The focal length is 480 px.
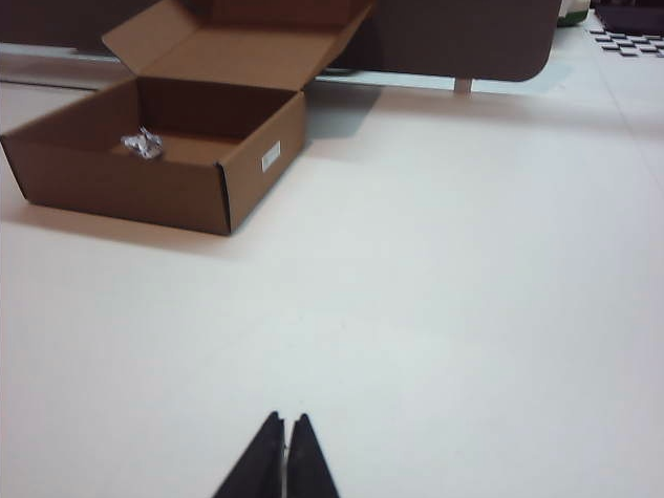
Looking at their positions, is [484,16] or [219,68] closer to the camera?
[219,68]

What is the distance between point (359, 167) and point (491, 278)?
0.199m

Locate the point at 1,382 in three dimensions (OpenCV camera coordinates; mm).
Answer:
(-187, 75, 271)

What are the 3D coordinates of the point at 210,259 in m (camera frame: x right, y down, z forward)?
(-0.092, 0.008, 0.364)

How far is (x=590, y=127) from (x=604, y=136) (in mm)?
27

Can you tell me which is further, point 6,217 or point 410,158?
point 410,158

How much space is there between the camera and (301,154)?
1.683 feet

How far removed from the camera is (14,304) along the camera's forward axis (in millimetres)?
324

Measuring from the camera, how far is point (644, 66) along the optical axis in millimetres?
782

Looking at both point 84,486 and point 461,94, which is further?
point 461,94

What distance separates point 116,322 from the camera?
0.310 meters

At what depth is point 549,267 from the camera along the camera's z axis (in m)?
0.352

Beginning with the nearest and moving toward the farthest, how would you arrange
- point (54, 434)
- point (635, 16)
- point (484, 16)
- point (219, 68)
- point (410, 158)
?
point (54, 434), point (410, 158), point (219, 68), point (484, 16), point (635, 16)

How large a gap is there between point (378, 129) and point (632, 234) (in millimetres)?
293

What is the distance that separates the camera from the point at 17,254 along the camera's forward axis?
0.370m

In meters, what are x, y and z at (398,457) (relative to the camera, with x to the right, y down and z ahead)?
(0.032, 0.102, 0.233)

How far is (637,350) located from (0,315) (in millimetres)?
402

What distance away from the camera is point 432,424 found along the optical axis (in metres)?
0.248

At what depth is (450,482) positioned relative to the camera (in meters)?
0.223

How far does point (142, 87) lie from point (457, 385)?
478 mm

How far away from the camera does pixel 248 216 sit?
414mm

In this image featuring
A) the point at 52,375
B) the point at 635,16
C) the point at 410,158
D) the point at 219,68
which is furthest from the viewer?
the point at 635,16

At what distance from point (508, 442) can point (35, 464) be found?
0.759ft
